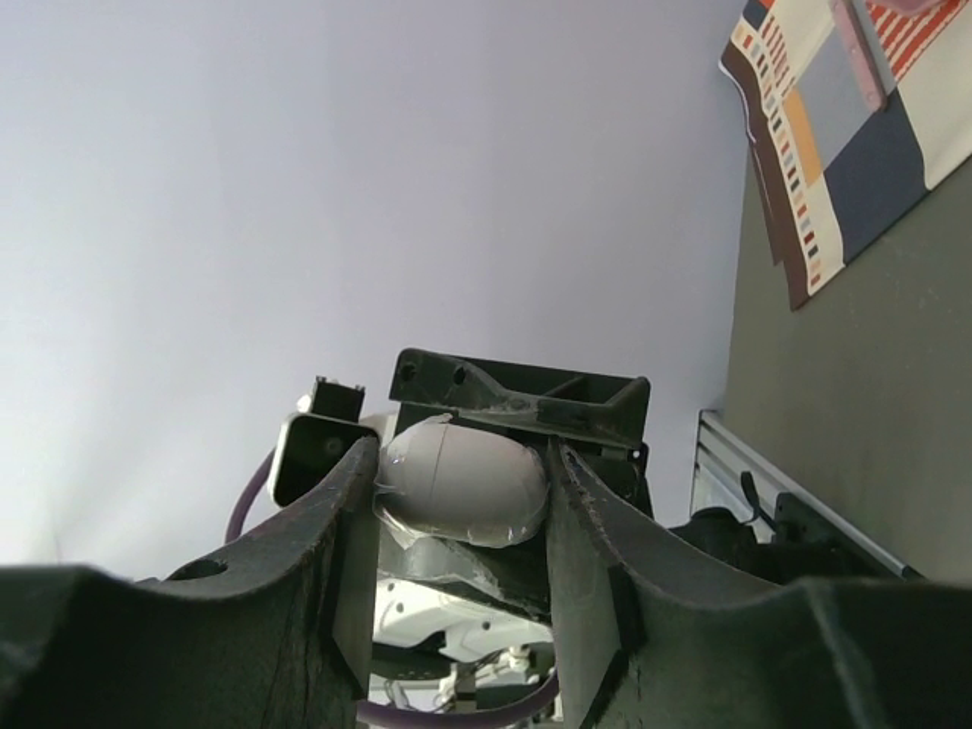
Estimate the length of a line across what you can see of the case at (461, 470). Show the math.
True size ≈ 2.4 cm
Endpoints: (460, 539), (462, 426)
Size in the image = √((462 - 460)² + (539 - 426)²) = 113 px
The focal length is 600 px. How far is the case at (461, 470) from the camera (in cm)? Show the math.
Distance from the camera = focal length × true size / size in the image = 600 × 2.4 / 113 = 12.7 cm
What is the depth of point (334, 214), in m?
0.686
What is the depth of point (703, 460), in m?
0.754
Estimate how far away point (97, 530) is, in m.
0.766
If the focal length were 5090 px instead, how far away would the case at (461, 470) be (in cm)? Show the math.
Distance from the camera = focal length × true size / size in the image = 5090 × 2.4 / 113 = 108.1 cm
